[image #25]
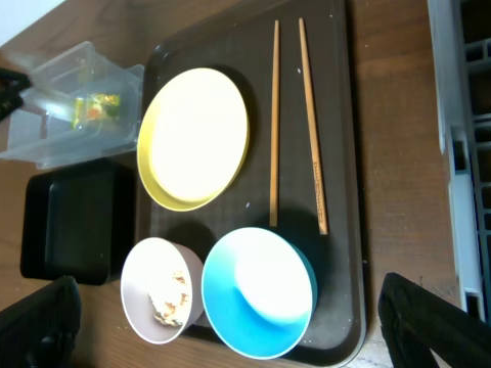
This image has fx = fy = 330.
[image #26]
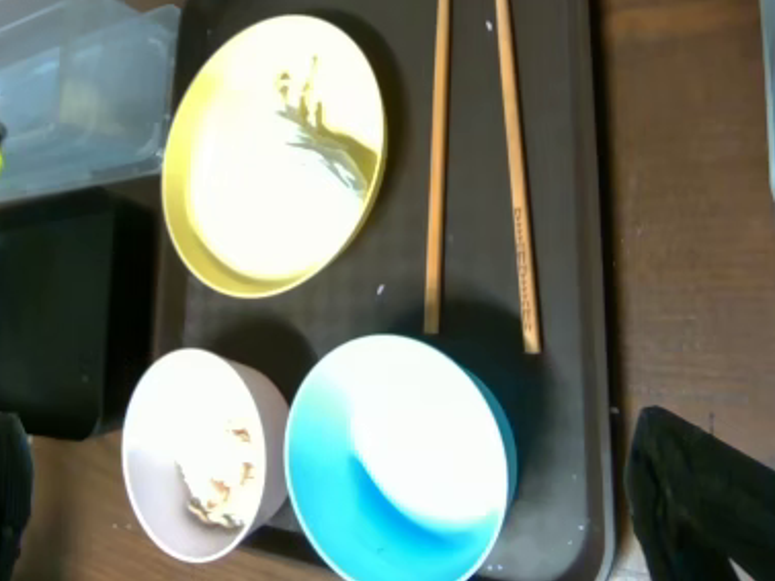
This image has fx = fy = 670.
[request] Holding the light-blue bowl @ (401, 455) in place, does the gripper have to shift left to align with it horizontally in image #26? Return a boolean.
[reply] false
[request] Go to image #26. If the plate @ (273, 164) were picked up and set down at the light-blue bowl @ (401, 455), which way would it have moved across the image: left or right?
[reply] right
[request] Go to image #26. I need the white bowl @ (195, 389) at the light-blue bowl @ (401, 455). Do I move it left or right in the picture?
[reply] right
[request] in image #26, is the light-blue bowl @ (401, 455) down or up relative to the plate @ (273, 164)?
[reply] down
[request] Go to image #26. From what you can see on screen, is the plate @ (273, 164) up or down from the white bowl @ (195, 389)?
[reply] up
